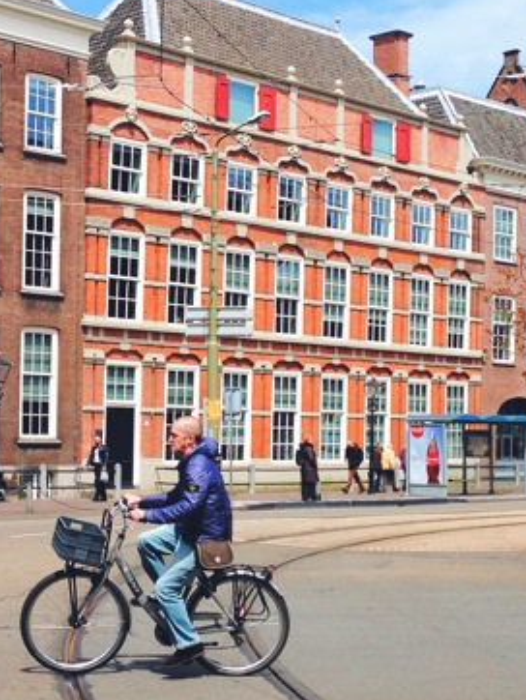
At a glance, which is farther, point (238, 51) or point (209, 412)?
point (238, 51)

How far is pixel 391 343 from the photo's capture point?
48.0 m

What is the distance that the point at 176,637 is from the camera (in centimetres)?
985

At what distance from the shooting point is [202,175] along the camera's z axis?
41.0 metres

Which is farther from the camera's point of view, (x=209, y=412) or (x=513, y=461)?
(x=513, y=461)

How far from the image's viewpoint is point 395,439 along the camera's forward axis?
4799 cm

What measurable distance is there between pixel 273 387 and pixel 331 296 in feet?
13.2

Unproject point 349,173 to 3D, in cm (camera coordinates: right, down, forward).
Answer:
(270, -557, 4628)

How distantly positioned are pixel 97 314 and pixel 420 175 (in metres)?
15.8

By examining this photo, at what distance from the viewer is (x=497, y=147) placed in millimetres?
54334

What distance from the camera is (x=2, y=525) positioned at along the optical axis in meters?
24.7

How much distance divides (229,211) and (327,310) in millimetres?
5360

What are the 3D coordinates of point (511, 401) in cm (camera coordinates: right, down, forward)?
(904, 186, 5408)

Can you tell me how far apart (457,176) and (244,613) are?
138 ft

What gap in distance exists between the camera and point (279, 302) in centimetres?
4378

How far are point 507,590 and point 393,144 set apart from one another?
112ft

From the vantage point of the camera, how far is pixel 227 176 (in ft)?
138

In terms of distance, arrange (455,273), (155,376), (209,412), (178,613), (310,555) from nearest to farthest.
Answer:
(178,613) < (310,555) < (209,412) < (155,376) < (455,273)

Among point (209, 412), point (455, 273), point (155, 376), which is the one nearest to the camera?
point (209, 412)

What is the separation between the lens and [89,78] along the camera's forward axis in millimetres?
38262

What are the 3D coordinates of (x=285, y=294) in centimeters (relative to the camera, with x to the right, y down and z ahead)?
(66, -166, 4397)

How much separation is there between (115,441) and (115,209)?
6.10 m

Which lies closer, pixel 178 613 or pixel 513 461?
pixel 178 613
